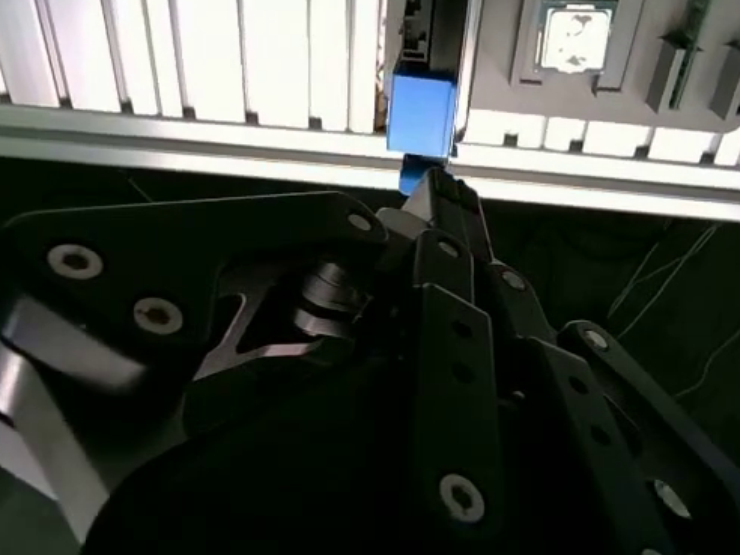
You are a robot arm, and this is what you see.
### Of the spot at pixel (274, 208) and the spot at pixel (130, 112), which one is farther from the camera? Tell me briefly.
Farther: the spot at pixel (130, 112)

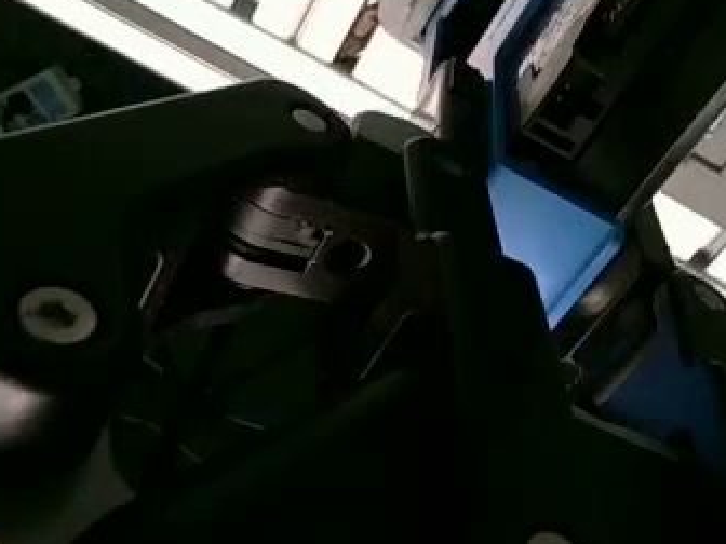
### Of the spot at pixel (720, 381) and the spot at pixel (489, 422), which one is farther from the camera? Tell me briefly.
Farther: the spot at pixel (720, 381)

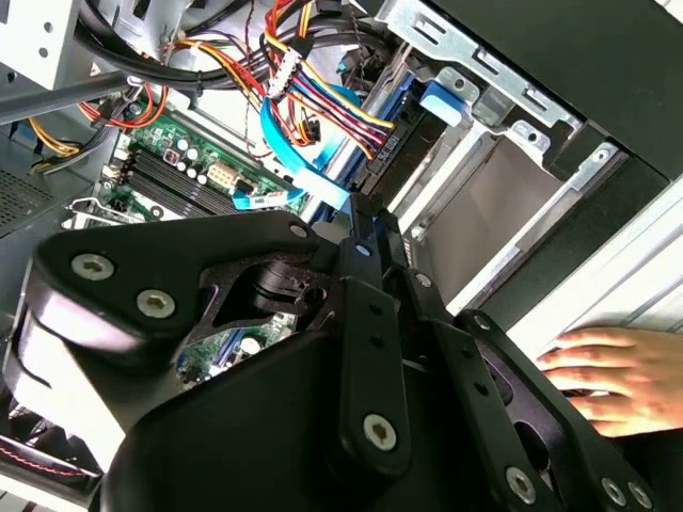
### Of the spot at pixel (621, 80) and the spot at pixel (641, 494), which one is farther from the camera? Tell me briefly.
Farther: the spot at pixel (621, 80)

